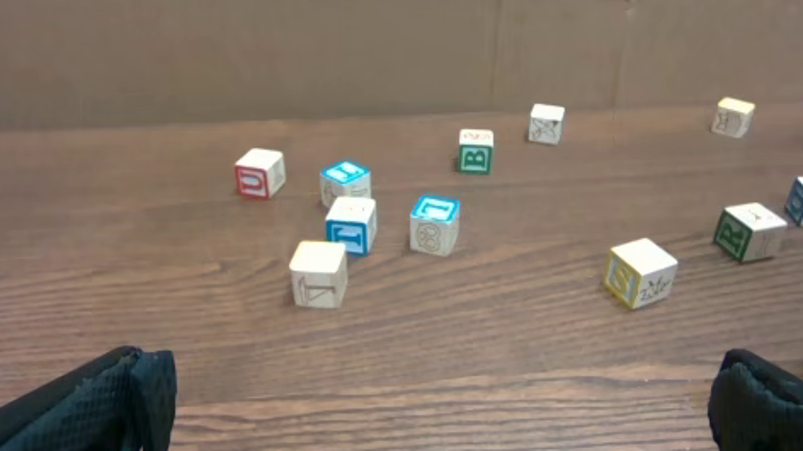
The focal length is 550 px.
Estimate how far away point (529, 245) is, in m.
0.407
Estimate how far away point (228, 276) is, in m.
0.376
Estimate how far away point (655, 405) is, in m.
0.284
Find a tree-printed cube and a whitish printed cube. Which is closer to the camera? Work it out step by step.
Tree-printed cube: pixel (477, 138), depth ≈ 49.9 cm
Whitish printed cube: pixel (640, 273), depth ≈ 33.9 cm
Comparison: 33.9 < 49.9
Answer: whitish printed cube
